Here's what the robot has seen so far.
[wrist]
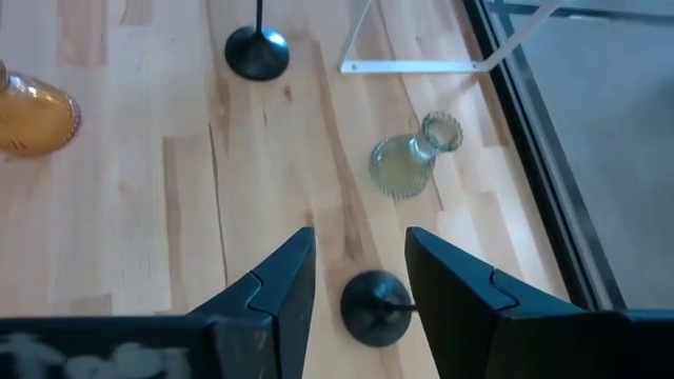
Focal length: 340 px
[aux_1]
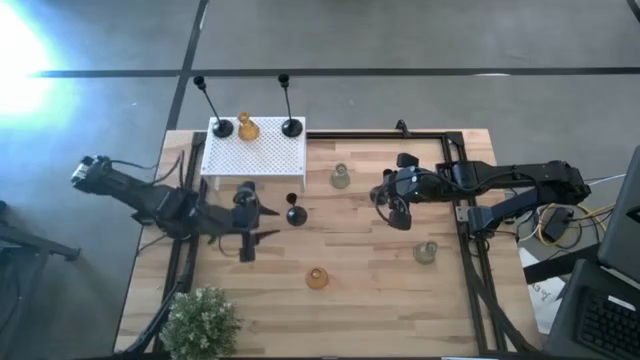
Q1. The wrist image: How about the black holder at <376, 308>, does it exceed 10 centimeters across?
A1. nope

